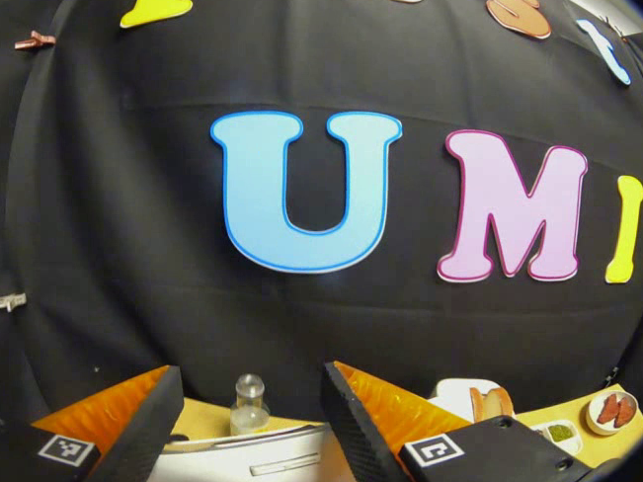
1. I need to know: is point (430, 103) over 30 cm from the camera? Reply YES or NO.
YES
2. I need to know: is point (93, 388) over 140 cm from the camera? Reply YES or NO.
NO
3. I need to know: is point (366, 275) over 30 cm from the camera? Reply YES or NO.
YES
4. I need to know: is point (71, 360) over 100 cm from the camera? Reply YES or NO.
NO
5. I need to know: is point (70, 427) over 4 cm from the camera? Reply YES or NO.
YES
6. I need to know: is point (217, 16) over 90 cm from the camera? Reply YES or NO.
NO
